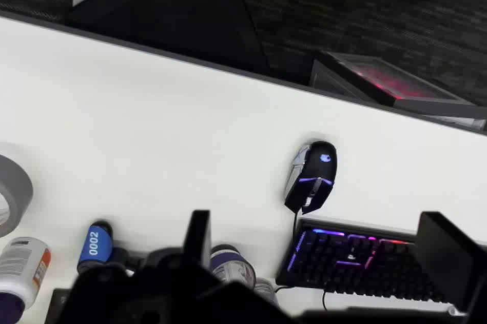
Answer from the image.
1. Work out how far the mouse is from the camera's viewpoint. Report lengths in centimetres. Return JSON.
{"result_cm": 52.6}
2. Guess how far the keyboard is from the lens. Report lengths in centimetres. Return JSON.
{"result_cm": 64.8}
3. I'm curious how long the mouse is. Report lengths in centimetres. Return JSON.
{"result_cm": 11.2}
4. I'm about to grab the mouse. How wide is it (centimetres)? Return JSON.
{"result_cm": 6.3}
